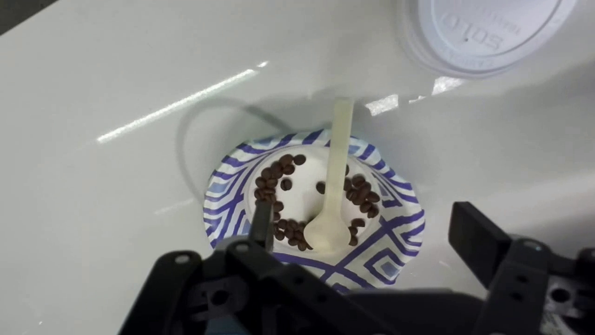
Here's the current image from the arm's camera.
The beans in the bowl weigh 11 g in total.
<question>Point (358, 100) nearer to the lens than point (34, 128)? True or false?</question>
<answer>true</answer>
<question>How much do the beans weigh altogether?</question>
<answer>The beans weigh 11 g altogether.</answer>
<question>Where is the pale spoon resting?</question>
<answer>In the patterned bowl</answer>
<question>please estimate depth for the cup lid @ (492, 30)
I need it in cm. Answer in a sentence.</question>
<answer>The distance between the lens and the cup lid @ (492, 30) is 18.0 centimeters.</answer>
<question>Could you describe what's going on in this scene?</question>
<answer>A blue and white patterned bowl sits on a glossy white surface, holding small dark brown beans and a pale spoon. A white plastic lid is at the top right. Black gripper fingers reach in from the bottom of the view.</answer>
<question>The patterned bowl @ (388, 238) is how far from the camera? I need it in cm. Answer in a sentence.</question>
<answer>The depth of the patterned bowl @ (388, 238) is 25.4 centimeters.</answer>
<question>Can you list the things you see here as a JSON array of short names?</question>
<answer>["patterned bowl", "spoon", "brown beans", "white lid", "black gripper", "white surface"]</answer>
